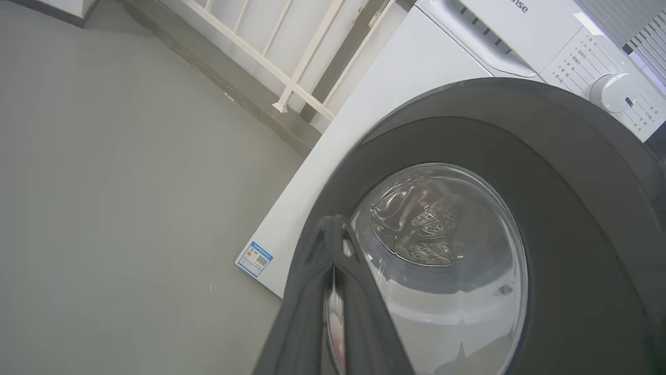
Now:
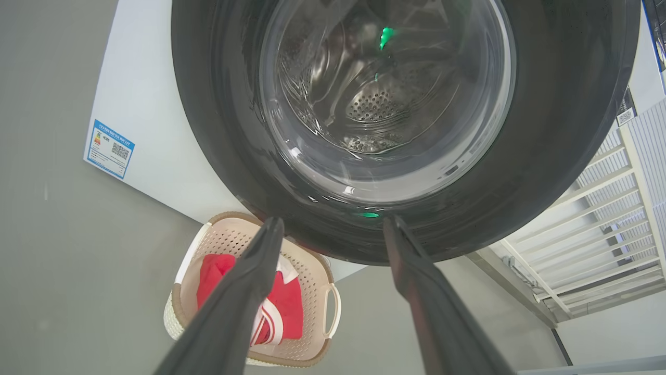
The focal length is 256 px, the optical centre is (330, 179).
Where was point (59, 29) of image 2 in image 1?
[223, 169]
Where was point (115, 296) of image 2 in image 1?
[250, 371]
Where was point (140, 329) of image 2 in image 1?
out of view
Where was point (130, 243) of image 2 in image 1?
[260, 329]
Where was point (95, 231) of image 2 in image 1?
[240, 318]
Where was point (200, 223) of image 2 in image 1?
hidden
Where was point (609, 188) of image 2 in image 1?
out of view
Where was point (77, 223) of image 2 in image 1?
[231, 312]
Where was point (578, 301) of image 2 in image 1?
out of view
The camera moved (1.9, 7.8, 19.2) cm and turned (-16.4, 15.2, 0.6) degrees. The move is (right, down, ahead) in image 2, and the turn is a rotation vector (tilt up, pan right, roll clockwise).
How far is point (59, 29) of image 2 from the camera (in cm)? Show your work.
Match in image 1: (223, 169)
Lens distortion: too large to triangulate
Depth by eye: about 54.7 cm
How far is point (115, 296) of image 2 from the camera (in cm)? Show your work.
Match in image 1: (250, 371)
Lens distortion: too large to triangulate
Depth by eye: about 40.1 cm
